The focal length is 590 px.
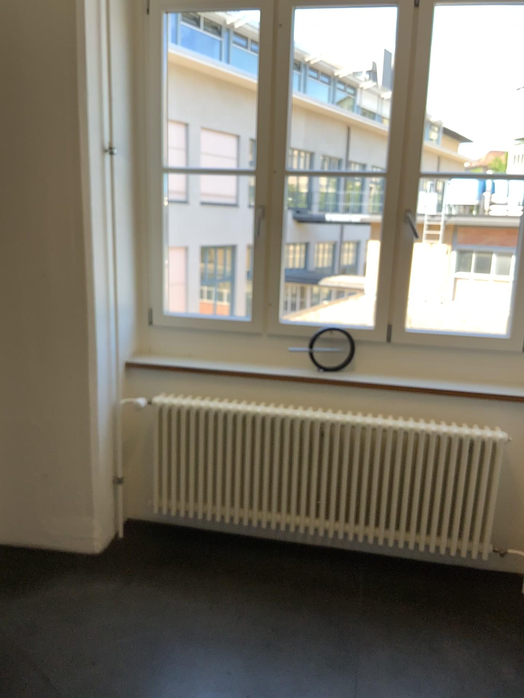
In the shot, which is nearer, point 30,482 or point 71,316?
point 71,316

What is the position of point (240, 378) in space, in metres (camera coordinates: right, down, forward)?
(-0.10, 0.19, 2.93)

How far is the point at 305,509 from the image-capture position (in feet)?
9.22

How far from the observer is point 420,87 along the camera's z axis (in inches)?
104

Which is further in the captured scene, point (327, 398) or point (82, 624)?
point (327, 398)

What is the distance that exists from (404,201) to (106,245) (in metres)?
1.38

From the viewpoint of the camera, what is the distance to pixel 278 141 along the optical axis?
280 cm

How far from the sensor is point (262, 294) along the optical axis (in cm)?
298

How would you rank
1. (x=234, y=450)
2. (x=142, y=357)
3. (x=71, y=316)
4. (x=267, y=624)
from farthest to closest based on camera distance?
(x=142, y=357), (x=234, y=450), (x=71, y=316), (x=267, y=624)

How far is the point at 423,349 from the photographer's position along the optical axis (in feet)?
9.44

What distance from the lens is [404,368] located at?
2900 mm

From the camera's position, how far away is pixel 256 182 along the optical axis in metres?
2.89

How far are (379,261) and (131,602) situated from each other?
1892 millimetres

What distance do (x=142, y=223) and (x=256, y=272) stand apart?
0.64m

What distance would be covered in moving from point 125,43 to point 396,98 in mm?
1288

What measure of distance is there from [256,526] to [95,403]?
99cm

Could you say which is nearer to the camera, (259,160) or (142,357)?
(259,160)

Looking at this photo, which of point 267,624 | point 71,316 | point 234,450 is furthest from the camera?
point 234,450

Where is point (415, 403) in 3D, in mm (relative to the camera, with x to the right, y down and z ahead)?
(718, 291, 2752)

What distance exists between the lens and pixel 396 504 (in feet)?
8.87

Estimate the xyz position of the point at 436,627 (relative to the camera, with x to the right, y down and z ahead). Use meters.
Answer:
(0.71, 1.16, 2.38)

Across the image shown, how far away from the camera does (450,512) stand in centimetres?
266

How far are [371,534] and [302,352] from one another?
3.09 ft
